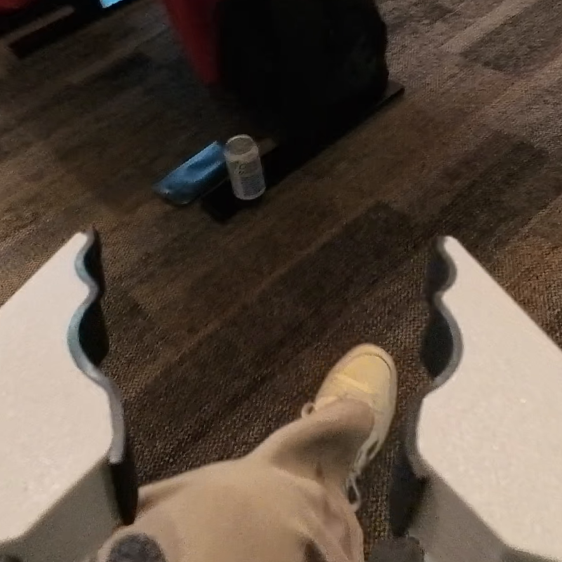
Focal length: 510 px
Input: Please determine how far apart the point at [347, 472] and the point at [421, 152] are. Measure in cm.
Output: 82.9
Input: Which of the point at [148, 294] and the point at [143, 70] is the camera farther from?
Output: point at [143, 70]
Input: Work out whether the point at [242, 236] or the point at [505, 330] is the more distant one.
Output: point at [242, 236]
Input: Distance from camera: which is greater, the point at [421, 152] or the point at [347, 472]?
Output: point at [421, 152]
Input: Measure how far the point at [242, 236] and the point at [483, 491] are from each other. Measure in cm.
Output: 97.6
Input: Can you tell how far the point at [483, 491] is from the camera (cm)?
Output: 6.8
